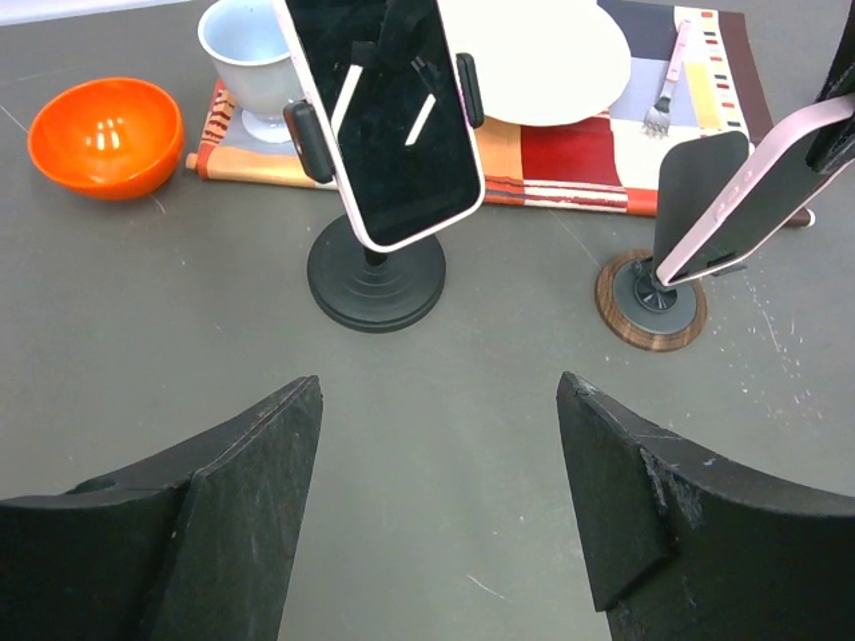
Prompt: How far across, left or right, is the black stand @ (372, 293) from the jaws (inches)?
Response: 2.0 left

Prompt: Work out how far the gripper fingertips are from the phone @ (378, 74). Answer in inches.
Response: 6.1

Prompt: how far in front of the tool tip is the black stand @ (372, 293), along the approach
Answer in inches.
Response: 7.8

